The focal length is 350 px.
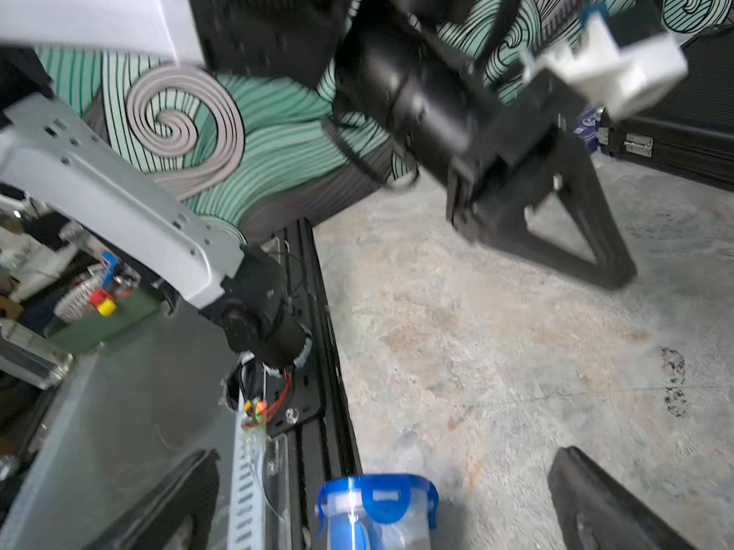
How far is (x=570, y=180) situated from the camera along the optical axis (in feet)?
0.60

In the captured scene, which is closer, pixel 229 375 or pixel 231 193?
pixel 229 375

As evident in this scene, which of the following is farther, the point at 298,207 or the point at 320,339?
the point at 298,207

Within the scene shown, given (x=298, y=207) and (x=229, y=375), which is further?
(x=298, y=207)

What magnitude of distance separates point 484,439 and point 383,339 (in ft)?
0.52

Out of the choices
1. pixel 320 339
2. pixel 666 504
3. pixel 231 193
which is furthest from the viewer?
pixel 231 193

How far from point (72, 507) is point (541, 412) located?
58.5 cm

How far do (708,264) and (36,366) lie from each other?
102.4 cm

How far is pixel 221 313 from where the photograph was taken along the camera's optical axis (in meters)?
0.36

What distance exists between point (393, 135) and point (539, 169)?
85 millimetres

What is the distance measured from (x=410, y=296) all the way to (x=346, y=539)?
270 mm

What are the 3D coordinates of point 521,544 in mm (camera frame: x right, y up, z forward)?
(115, -185, 260)

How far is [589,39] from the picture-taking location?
18.7cm

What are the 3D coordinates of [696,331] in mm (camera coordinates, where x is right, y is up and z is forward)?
(286, -46, 297)

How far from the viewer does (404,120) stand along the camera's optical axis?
0.652 ft

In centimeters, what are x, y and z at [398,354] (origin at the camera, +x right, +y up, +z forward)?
(3.8, -8.6, 41.1)

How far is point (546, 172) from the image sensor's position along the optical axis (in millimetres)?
178

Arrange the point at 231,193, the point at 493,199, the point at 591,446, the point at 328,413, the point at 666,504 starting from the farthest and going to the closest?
the point at 231,193
the point at 328,413
the point at 591,446
the point at 666,504
the point at 493,199

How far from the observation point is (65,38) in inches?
7.89

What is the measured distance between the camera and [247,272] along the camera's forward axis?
38.0cm

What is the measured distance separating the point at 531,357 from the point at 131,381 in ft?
2.02

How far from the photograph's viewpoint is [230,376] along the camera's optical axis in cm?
48.9

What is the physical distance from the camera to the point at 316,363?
444 mm
